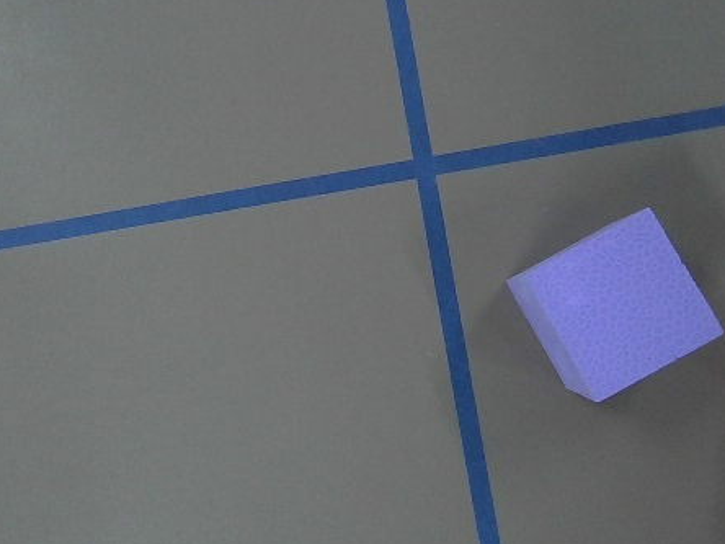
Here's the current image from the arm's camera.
Along the camera's depth axis, how much farther is the spot at 663,61 than the purple block at 616,304? -> Around 0.062 metres.
From this vantage point, how far off is the spot at 49,355? -> Around 0.394 metres.
Report the depth value at the spot at 74,262. -> Around 0.394 metres.
Depth estimate for the spot at 397,528, please. -> Around 0.387 metres.
Tell me how far into the scene the spot at 565,87 sits, measured from the camera. -> Around 0.387 metres.
